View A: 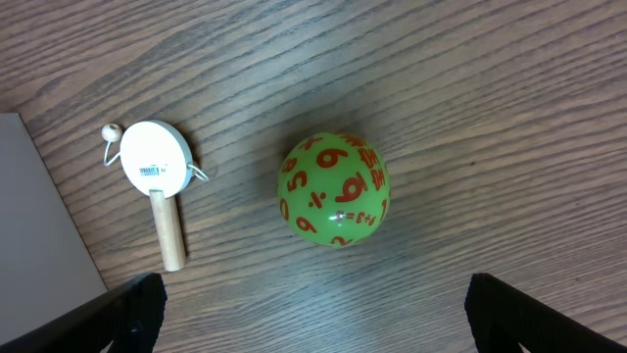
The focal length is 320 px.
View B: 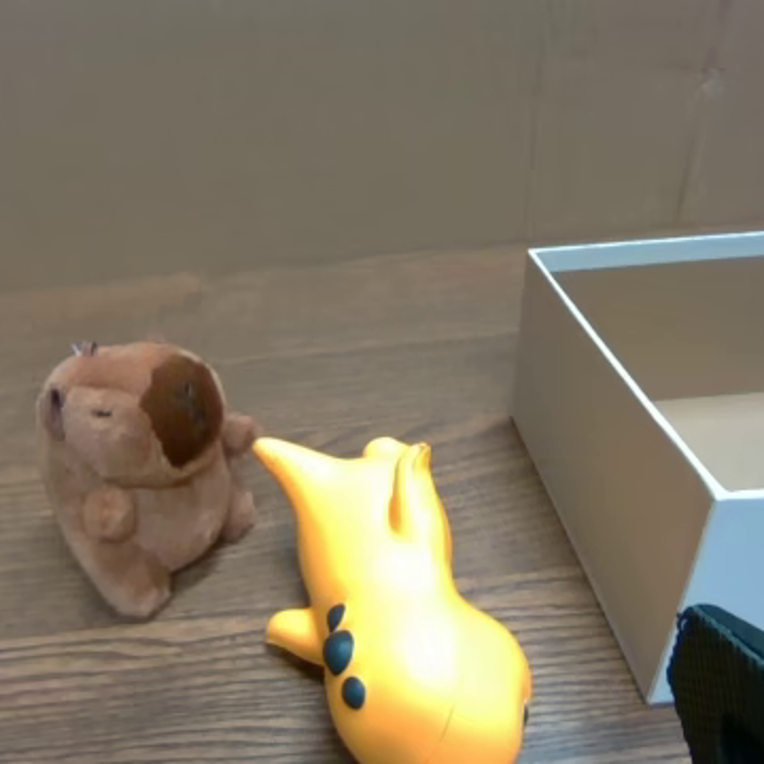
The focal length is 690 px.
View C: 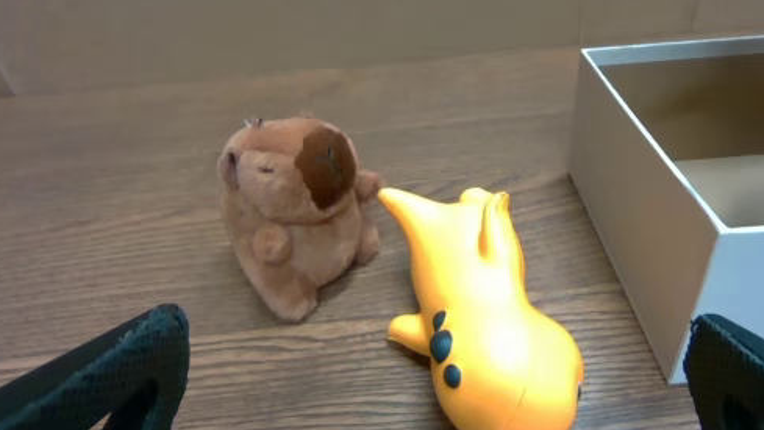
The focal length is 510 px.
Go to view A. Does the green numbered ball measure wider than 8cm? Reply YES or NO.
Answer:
NO
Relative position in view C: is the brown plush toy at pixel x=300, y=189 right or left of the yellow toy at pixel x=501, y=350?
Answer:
left
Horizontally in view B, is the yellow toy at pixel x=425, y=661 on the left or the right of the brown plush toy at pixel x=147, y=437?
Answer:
right
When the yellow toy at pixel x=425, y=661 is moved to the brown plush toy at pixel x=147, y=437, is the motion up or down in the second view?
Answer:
up
